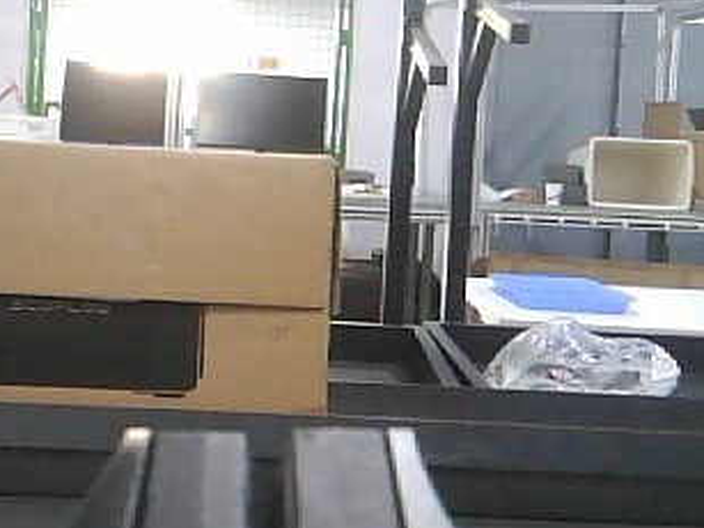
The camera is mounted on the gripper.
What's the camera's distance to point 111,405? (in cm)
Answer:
97.2
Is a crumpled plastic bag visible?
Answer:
yes
